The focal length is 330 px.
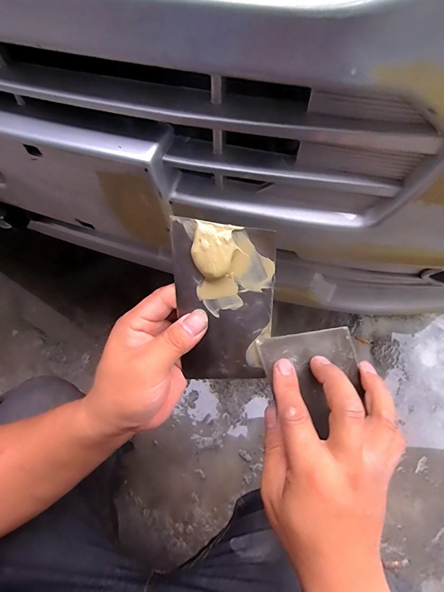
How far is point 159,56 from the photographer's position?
0.21 meters

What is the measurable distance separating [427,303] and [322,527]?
0.34 meters

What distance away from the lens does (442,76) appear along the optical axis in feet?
0.57

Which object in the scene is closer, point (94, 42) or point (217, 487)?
point (94, 42)

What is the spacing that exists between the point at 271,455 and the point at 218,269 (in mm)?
143

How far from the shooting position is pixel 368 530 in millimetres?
211

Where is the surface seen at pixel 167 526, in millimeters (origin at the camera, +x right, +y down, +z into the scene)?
(-118, 500, 715)

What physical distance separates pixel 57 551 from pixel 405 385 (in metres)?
0.75

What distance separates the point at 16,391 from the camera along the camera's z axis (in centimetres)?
41.8

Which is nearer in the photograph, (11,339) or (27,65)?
(27,65)

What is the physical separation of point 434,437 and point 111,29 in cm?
91.7

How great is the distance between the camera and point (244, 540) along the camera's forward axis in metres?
0.44

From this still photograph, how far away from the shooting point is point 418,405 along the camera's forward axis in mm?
780

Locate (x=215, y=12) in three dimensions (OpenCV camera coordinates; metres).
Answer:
(-0.003, -0.153, 0.178)

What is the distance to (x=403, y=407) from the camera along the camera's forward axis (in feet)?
2.47

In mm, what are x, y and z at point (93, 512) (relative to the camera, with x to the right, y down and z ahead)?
(-164, 276, 418)

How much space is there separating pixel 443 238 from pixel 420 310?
0.675ft

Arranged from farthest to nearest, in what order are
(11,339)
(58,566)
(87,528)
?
1. (11,339)
2. (87,528)
3. (58,566)

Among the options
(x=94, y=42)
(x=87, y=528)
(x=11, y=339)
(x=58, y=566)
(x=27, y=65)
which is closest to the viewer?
(x=94, y=42)

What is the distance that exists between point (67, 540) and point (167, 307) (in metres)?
0.33

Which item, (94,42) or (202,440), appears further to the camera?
(202,440)

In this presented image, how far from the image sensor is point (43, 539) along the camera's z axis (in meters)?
0.37

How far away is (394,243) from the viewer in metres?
0.29
